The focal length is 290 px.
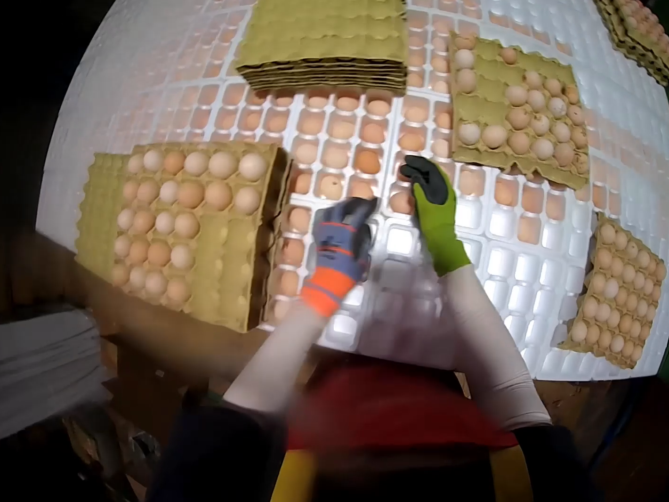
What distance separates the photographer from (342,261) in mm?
409

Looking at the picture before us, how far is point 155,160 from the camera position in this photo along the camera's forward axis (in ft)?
1.283

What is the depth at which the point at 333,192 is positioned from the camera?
0.527 metres

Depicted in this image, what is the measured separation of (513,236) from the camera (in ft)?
1.446

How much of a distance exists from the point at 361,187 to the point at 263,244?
0.671 feet

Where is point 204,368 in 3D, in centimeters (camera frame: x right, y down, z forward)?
(-61.0, 55.9, 118.6)

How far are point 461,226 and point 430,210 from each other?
0.368 ft

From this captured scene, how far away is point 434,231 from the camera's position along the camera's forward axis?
0.383 meters

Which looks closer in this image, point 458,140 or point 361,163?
point 458,140

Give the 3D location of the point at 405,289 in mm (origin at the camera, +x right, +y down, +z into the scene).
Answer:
(123, 66, 491)

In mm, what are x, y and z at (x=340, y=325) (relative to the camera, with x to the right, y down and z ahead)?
(12, 143, 541)

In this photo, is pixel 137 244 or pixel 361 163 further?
pixel 361 163

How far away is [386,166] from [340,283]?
0.210 meters

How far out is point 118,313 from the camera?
1.500 meters

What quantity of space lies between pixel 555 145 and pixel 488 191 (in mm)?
168

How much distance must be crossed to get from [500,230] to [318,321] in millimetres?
343

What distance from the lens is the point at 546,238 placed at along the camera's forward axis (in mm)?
428

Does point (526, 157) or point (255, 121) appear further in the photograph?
point (255, 121)

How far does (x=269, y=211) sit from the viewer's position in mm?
430

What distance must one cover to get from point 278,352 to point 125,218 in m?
0.350

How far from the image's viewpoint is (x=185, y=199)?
0.388 m
